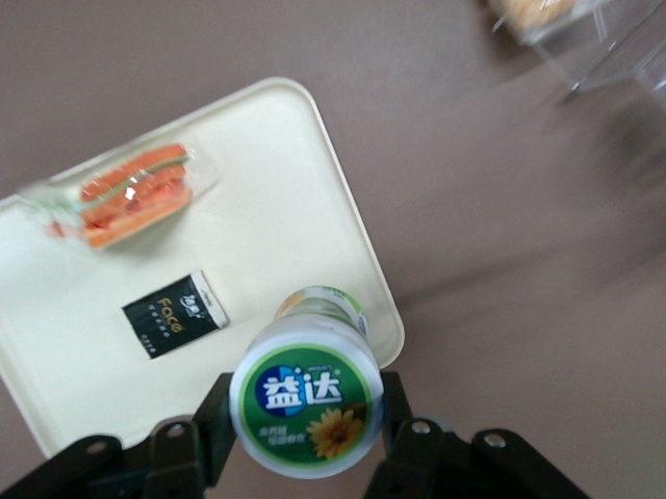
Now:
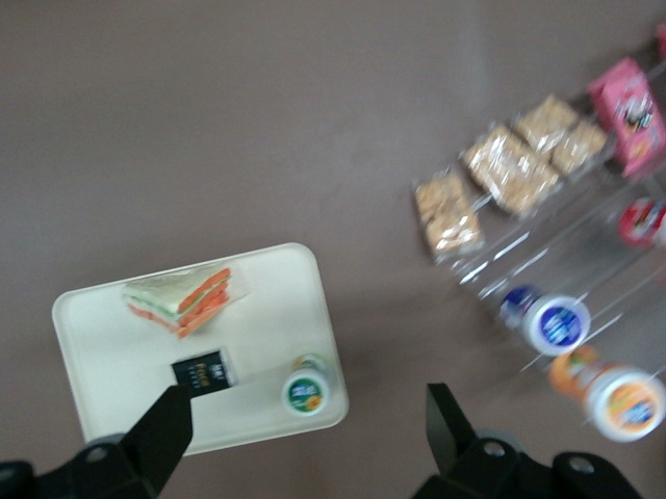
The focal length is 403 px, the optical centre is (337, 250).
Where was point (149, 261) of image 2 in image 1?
[62, 156]
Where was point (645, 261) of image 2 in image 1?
out of view
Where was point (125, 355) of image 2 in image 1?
[61, 305]
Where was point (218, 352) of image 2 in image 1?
[187, 279]
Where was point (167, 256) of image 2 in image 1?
[86, 143]
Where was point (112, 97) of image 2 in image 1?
out of view
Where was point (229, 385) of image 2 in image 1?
[214, 326]
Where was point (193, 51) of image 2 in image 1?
out of view
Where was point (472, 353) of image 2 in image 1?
[599, 220]
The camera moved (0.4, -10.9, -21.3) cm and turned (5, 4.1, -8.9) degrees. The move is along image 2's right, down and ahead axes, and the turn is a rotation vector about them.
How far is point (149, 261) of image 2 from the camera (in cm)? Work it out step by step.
Match in image 1: (62, 156)
Lens distortion: small
Without the rotation = (62, 156) rotated by (-5, -4.1, 8.9) degrees = (40, 144)
Disparity in y = 144 - 261 = -117 px
Pixels from centre = 144 - 250 = -106 px
Depth = (focal length * move down - pixels from centre * move ahead) / disparity = (403 * (-10.9) - (-106) * (-21.3)) / (-117) = (-4392.7 - 2257.8) / (-117) = -6650.5 / (-117) = 56.8 cm
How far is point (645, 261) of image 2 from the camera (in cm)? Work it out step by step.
Match in image 1: out of view, so can't triangulate
Depth ≈ 54.6 cm
